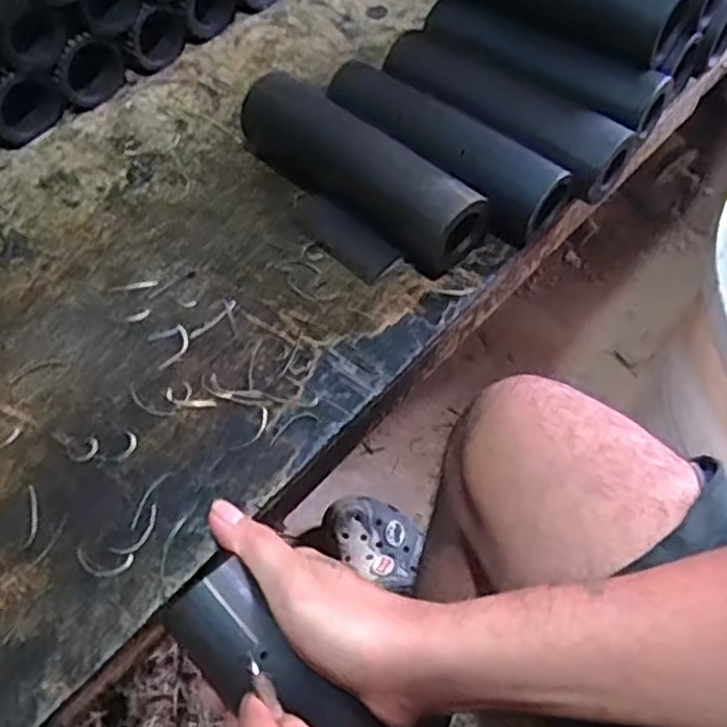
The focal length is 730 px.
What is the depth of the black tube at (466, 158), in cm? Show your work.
Edges: (327, 87), (552, 215)
Physical size ≈ 17.2 cm
Size in the image = √((552 − 327)² + (215 − 87)²) = 259 px
Depth = focal length × physical size / size in the image = 730 × 17.2 / 259 = 48.5 cm
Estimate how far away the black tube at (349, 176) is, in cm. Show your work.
Edges: (243, 101), (471, 251)
Physical size ≈ 17.9 cm
Size in the image = √((471 − 243)² + (251 − 101)²) = 273 px
Depth = focal length × physical size / size in the image = 730 × 17.9 / 273 = 47.9 cm
